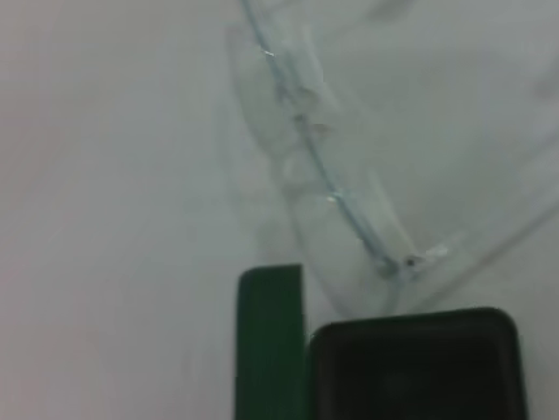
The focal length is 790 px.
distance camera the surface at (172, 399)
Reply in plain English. I'd estimate 10.7 inches.
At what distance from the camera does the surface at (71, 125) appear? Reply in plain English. 12.9 inches or so.
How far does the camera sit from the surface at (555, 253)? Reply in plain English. 9.9 inches or so.
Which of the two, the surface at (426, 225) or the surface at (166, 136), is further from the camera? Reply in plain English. The surface at (166, 136) is farther.
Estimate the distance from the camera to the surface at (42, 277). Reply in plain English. 12.0 inches, roughly.
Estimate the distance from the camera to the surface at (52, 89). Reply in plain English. It's about 13.3 inches away.
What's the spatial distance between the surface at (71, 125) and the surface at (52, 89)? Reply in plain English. Around 0.9 inches.
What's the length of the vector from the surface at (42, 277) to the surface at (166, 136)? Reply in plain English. Around 2.8 inches.
